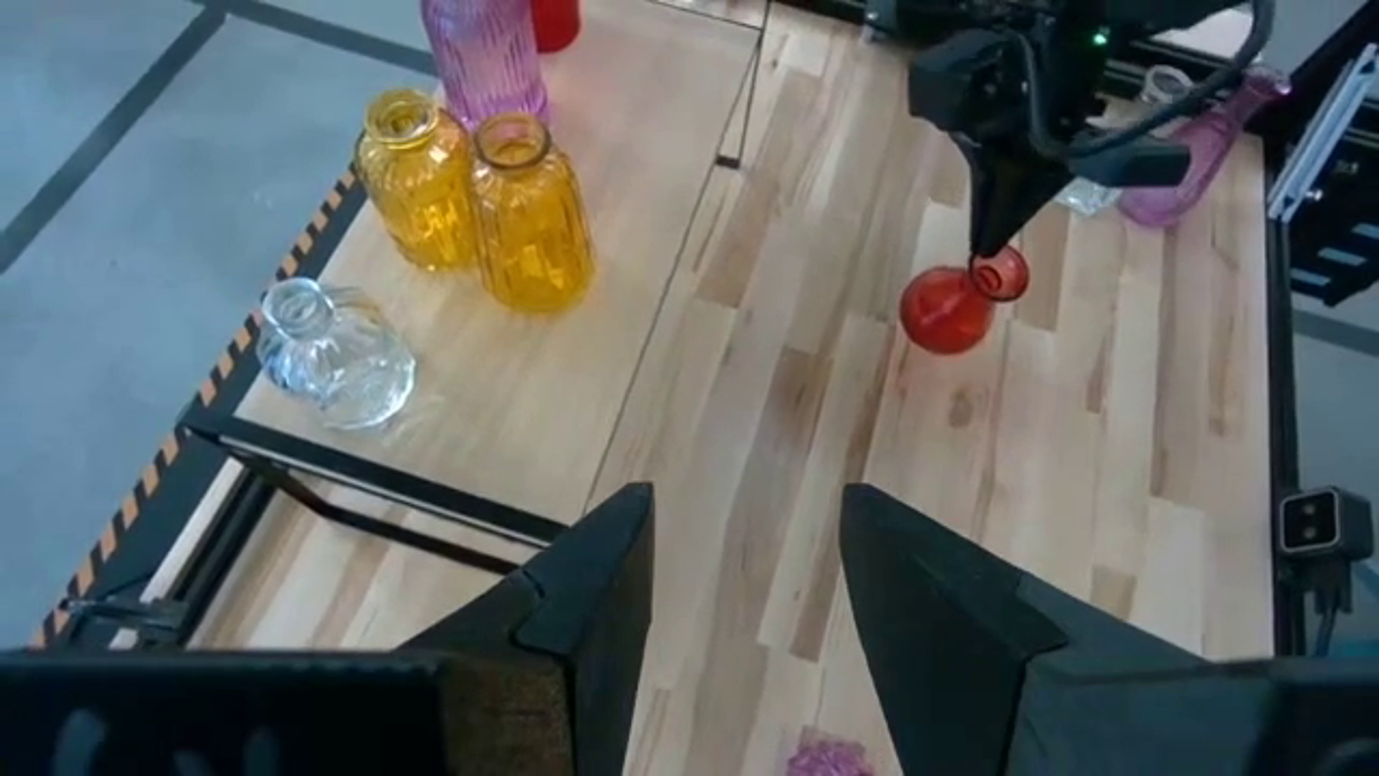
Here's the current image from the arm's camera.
Sweeping across the picture rightward, which of the red vase seen at (951, 298) or the yellow vase seen at (539, 257) gets touched first? The yellow vase
Once the image is turned upside down by a half-turn rotation, is the pink vase seen at (1151, 205) on the left or right of the yellow vase seen at (539, 257)? Left
Someone sharing the camera's viewpoint is told to glance toward the pink vase seen at (1151, 205). With 12 o'clock straight ahead, should they glance nearer 9 o'clock or 3 o'clock? 3 o'clock
